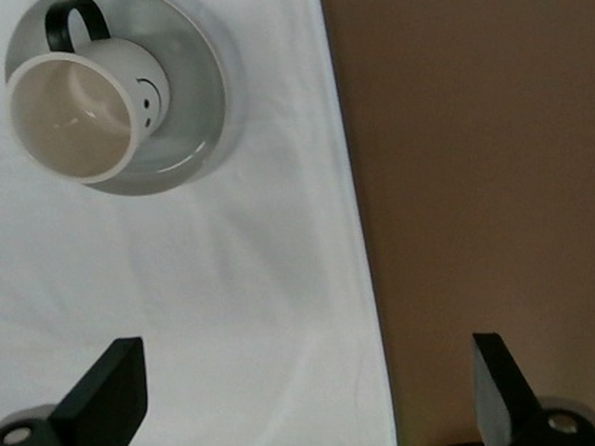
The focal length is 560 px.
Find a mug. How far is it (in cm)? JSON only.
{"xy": [86, 106], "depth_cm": 46.5}
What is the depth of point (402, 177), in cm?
47.8
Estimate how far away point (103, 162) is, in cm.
41.9
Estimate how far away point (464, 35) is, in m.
0.431
